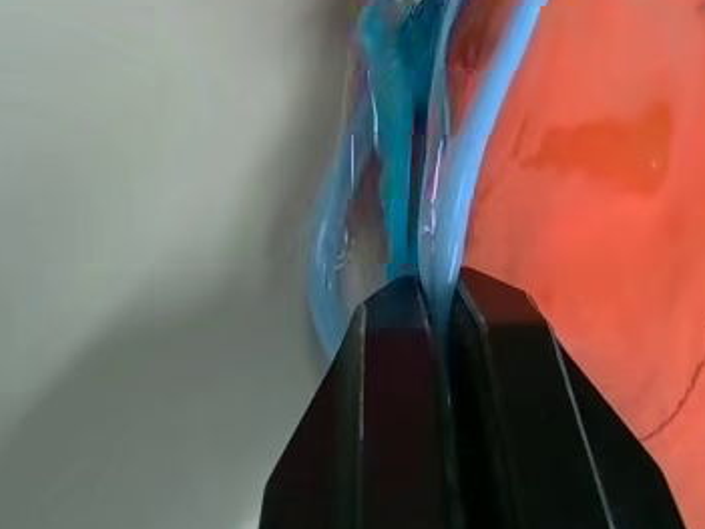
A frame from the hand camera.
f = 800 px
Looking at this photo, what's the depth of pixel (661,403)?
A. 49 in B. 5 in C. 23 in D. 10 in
B. 5 in
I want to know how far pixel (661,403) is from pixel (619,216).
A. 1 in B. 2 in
A. 1 in
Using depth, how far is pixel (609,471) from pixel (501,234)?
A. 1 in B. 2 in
B. 2 in
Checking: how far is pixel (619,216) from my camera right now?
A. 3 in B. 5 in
B. 5 in
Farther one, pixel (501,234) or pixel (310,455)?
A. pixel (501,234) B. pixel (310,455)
A. pixel (501,234)
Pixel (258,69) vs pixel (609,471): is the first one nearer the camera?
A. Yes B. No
B. No
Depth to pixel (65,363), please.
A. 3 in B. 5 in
B. 5 in
